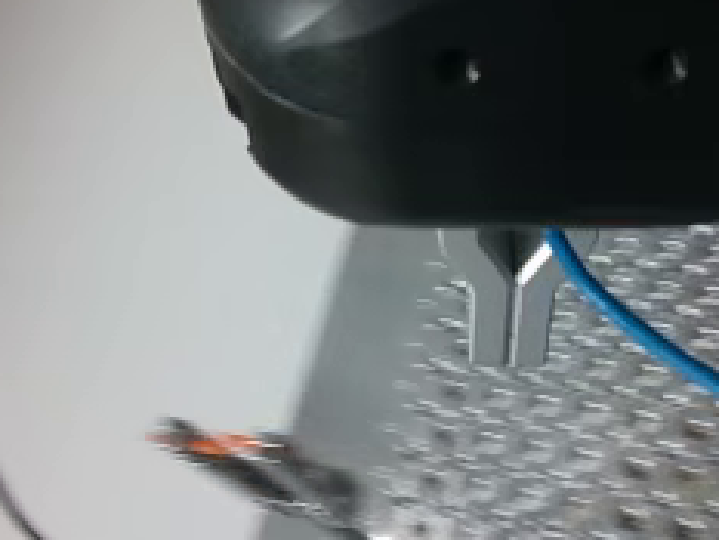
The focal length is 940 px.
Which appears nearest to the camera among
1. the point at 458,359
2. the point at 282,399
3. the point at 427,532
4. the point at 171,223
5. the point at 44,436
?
the point at 427,532

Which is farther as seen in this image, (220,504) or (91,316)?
(91,316)

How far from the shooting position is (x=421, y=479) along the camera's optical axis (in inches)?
15.11

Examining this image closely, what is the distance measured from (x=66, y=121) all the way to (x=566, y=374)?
1.127 ft

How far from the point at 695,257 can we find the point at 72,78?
1.271 ft

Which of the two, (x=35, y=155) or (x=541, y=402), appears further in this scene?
(x=35, y=155)

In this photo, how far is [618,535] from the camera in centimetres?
34.7

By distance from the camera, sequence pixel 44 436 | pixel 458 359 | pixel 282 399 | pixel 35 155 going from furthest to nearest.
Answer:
pixel 35 155, pixel 44 436, pixel 282 399, pixel 458 359

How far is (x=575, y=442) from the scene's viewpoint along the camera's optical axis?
370mm

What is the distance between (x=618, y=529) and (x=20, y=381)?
0.304 meters

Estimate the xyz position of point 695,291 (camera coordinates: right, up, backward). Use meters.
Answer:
(0.141, -0.009, -0.384)

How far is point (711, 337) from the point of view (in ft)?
1.223

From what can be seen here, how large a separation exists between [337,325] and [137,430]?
4.21 inches

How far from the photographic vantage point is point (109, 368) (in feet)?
1.550

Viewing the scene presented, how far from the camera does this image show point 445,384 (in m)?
0.401

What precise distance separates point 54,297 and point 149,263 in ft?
0.175

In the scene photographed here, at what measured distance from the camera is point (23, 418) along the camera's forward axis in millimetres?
475

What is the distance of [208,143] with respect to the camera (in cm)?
53.4

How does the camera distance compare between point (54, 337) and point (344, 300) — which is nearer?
point (344, 300)

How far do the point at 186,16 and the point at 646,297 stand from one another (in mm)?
340

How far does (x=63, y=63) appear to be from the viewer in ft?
1.956

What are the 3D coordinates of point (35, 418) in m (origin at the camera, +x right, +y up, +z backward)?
(-0.157, -0.073, -0.472)

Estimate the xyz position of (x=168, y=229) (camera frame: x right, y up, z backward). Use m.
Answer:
(-0.101, 0.021, -0.509)
